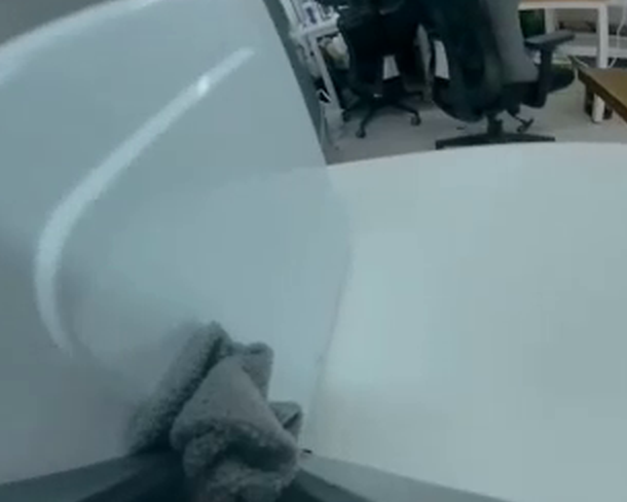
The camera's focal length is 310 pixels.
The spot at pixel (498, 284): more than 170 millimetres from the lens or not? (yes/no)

yes

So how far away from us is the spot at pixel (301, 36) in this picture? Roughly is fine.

214 centimetres, roughly.

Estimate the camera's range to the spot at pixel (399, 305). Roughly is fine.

27 centimetres, roughly.

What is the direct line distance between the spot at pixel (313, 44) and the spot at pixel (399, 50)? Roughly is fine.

approx 69 centimetres

